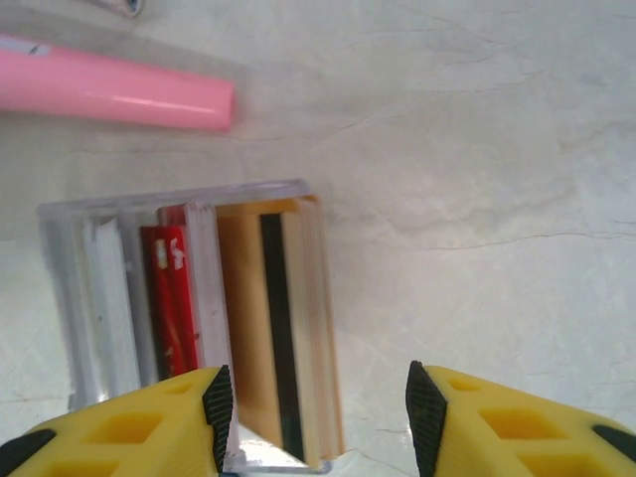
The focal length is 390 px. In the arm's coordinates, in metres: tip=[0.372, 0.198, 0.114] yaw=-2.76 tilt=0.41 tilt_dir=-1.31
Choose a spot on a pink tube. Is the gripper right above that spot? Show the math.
Pink tube: pixel (45, 79)
Going straight down, the gripper lands at: (314, 347)
Error right in the image ≈ -0.103 m
Error up in the image ≈ 0.097 m
Image right, in the arm's axes = (cos(yaw), sin(yaw)) = (cos(-2.76), sin(-2.76)) = (-0.928, -0.372)
Image up, in the arm's axes = (-sin(yaw), cos(yaw)) = (0.372, -0.928)
Move = error right × image right + error up × image up = -0.103 × (-0.928, -0.372) + 0.097 × (0.372, -0.928) = (0.132, -0.052) m
Goal = tip + move = (0.372, 0.198) + (0.132, -0.052) = (0.504, 0.146) m
Length of the move = √(0.132² + (-0.052)²) = 0.142 m
Lined up (within 0.02 m)? 0.142 ≥ 0.02, so no
